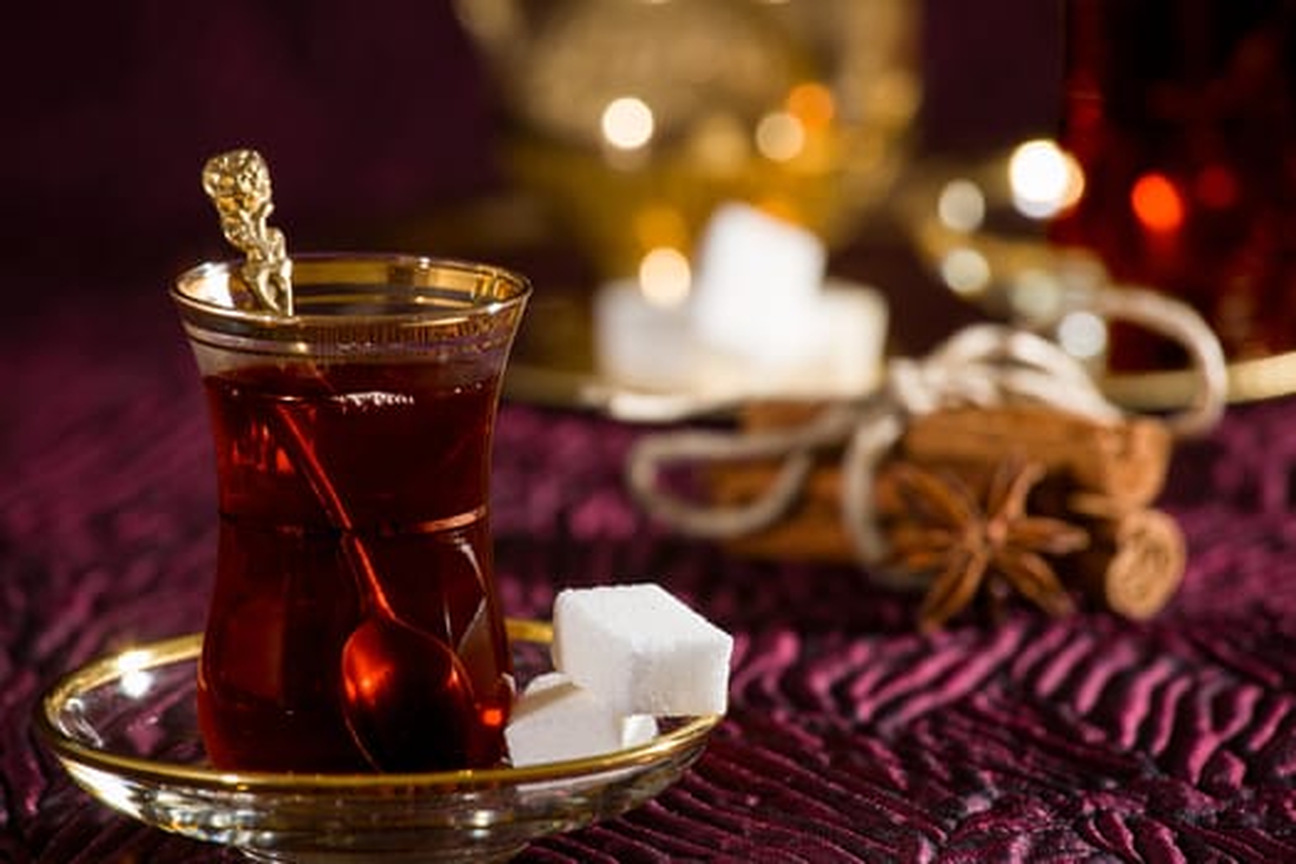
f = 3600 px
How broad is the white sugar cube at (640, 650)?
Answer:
Around 0.8 inches.
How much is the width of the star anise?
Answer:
Around 1.3 inches.
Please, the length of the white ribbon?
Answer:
Around 4.7 inches.
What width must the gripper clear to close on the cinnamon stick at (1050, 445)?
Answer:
Around 0.5 inches.
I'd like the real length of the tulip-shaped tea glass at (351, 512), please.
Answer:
Around 3.1 inches.
